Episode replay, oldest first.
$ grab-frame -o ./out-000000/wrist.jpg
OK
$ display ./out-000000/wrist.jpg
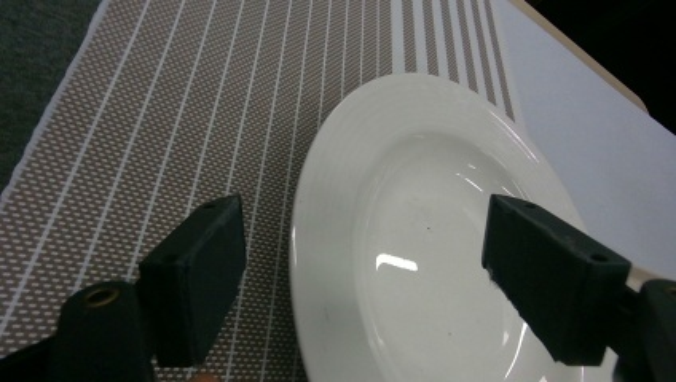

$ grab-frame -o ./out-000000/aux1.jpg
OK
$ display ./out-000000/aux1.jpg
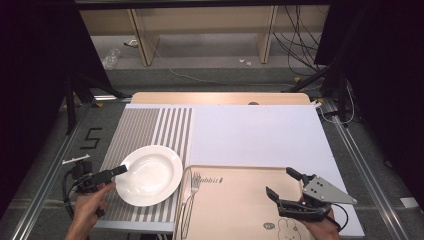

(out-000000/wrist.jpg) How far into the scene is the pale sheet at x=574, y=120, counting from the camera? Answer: ~14.9 inches.
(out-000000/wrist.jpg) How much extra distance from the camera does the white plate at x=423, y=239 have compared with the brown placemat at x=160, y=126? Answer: ~1.9 inches.
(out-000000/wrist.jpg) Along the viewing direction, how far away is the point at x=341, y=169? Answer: ~5.4 inches.
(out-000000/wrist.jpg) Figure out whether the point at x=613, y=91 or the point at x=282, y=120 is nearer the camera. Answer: The point at x=282, y=120.
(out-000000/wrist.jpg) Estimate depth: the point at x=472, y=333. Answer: ~7.1 inches.
